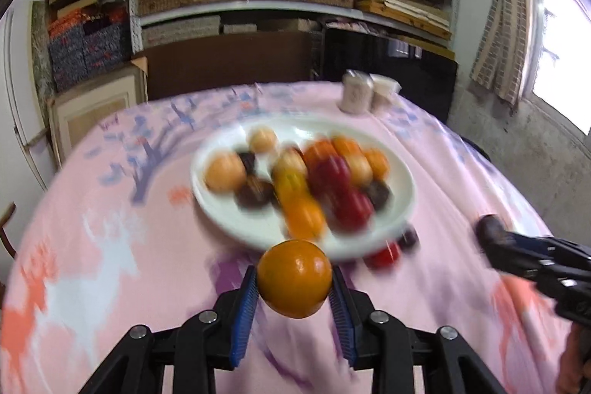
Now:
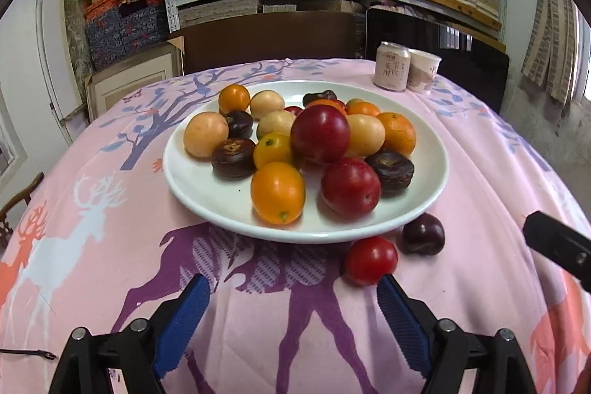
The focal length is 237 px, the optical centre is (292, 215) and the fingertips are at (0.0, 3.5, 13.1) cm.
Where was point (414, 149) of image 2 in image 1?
[388, 175]
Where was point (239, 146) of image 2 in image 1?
[259, 182]
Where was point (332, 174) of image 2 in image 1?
[343, 204]
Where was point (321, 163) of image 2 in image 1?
[333, 196]
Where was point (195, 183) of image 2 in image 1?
[229, 216]
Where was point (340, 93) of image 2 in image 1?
[321, 127]
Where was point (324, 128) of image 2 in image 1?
[336, 173]
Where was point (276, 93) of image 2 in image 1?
[270, 130]
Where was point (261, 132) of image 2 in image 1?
[278, 172]
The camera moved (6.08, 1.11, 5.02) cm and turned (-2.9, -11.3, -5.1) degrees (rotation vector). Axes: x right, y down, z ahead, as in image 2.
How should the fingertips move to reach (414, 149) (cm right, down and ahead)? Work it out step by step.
Match in image 1: (388, 175)
Lens distortion: too large to triangulate
Depth by eye ≈ 20.4 cm
Right of the camera ≈ 12.0 cm
Down from the camera ≈ -6.5 cm
From the fingertips = (right, down, depth) - fingertips = (12.0, -6.5, 20.4) - (0.0, 3.5, 13.1) = (12.0, -10.0, 7.3) cm
Between the fingers? no
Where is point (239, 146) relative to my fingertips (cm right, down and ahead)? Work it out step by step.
Match in image 1: (259, 182)
Lens distortion: small
Corrected for the turn = (259, 182) rotated by (2.9, 11.3, 5.1) degrees = (309, 169)
Shift in x = 309 - 239 = 70 px
Pixels from centre = 309 - 292 = 17 px
Depth = (focal length × move right - pixels from centre × move ahead) / shift = (237 × 6.08 - 17 × 5.02) / 70 = (1440.96 - 85.34) / 70 = 1355.62 / 70 = 19.4 cm
Right of the camera ≈ -4.5 cm
Down from the camera ≈ -5.9 cm
From the fingertips = (right, down, depth) - fingertips = (-4.5, -5.9, 19.4) - (0.0, 3.5, 13.1) = (-4.5, -9.4, 6.3) cm
Between the fingers? no
